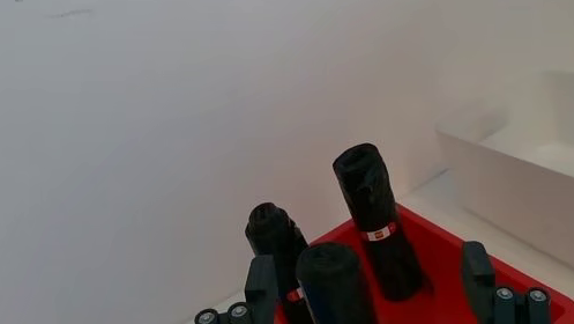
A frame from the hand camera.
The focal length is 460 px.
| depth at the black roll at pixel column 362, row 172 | 15.5 in. |
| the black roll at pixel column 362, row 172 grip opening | 1.5 in. |
